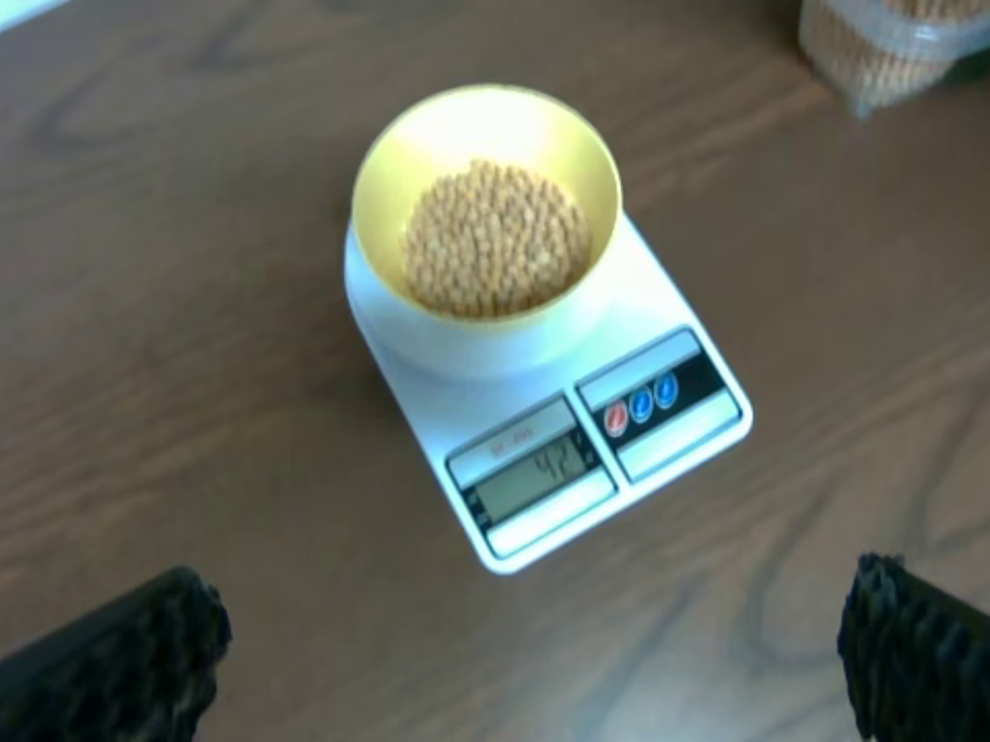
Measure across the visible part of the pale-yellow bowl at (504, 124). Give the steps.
True size ≈ 12.0 cm
Edges: (353, 204), (619, 204)
Size in pixels = 619 - 353 = 266 px
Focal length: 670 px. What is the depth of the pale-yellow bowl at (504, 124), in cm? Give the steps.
Depth = focal length × true size / size in pixels = 670 × 12.0 / 266 = 30.2 cm
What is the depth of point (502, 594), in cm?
32.3
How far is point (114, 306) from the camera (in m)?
0.379
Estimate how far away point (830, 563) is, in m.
0.322
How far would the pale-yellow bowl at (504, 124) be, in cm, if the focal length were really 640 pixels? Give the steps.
Depth = focal length × true size / size in pixels = 640 × 12.0 / 266 = 28.9 cm
